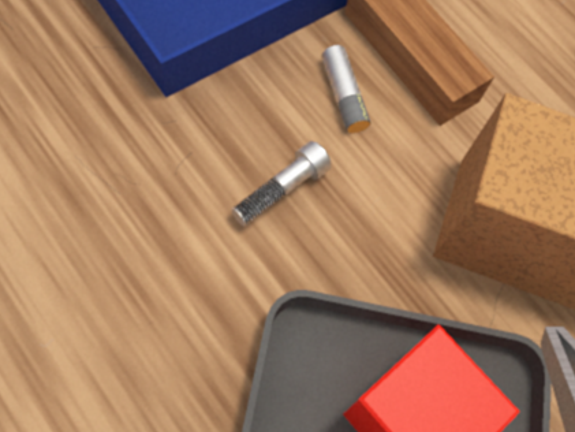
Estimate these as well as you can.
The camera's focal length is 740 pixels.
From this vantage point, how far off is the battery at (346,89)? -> Somewhere near 40.2 centimetres.
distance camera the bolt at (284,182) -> Estimated at 37.7 centimetres.
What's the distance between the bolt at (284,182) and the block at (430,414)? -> Best guess: 13.7 centimetres.
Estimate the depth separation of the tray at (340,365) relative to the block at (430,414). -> 5.3 centimetres behind.
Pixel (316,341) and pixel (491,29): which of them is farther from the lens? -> Pixel (491,29) is deeper.
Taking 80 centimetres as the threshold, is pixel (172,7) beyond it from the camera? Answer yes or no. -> No
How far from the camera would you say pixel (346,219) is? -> Looks like 38.8 centimetres.
